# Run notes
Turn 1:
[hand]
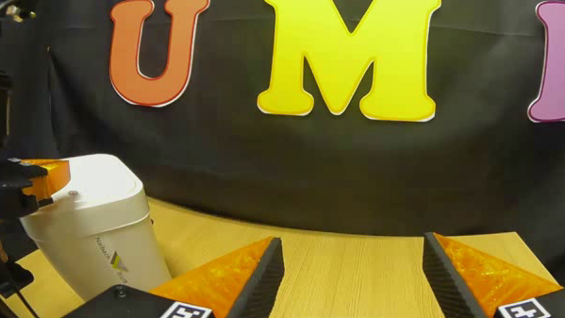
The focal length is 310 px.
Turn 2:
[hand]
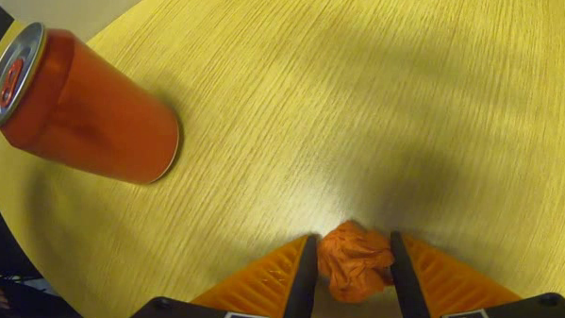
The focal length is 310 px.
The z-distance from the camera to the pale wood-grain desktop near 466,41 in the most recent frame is 15.3 centimetres.
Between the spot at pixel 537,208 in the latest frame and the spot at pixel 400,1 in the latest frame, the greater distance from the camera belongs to the spot at pixel 400,1 in the latest frame.
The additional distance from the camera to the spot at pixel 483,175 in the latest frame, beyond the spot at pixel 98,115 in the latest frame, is 2.5 centimetres.
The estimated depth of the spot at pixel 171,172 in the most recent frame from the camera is 18.9 centimetres.
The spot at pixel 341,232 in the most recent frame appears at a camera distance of 14.0 centimetres.
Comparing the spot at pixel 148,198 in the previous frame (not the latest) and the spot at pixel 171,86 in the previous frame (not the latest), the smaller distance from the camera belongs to the spot at pixel 171,86 in the previous frame (not the latest).
